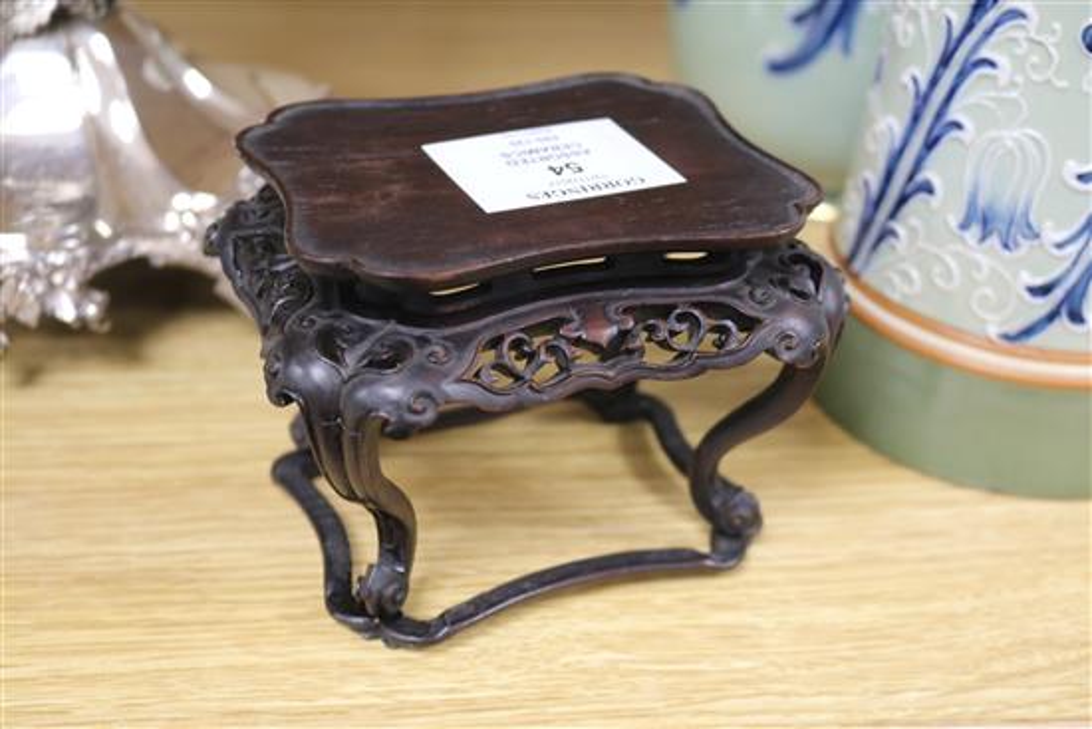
- viewer distance to the white auction label: 604 mm
- the dark hardwood stand at 513,308 depth: 569 mm
- the spot at pixel 467,523 distance from lens: 668 mm
- the stand tabletop depth (from camera): 564 mm
- the spot at pixel 666,453 camera range: 700 mm
